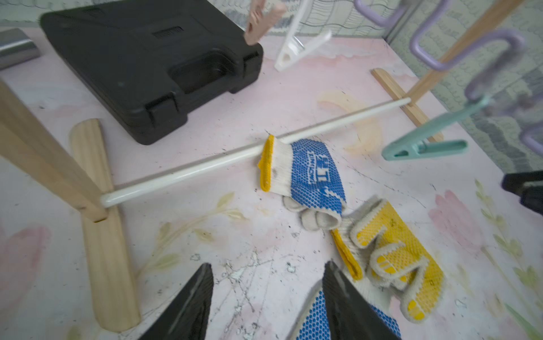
Any idea how wide the blue-dotted glove at [298, 171] is? Answer in a sentence. -> The real width of the blue-dotted glove at [298, 171] is roughly 11.7 centimetres.
Roughly how far is the blue-dotted glove at [298, 171] from the yellow-dotted glove at [404, 267] in the actual scene? Answer in a sentence. -> As the crow flies, the blue-dotted glove at [298, 171] to the yellow-dotted glove at [404, 267] is 16.0 centimetres.
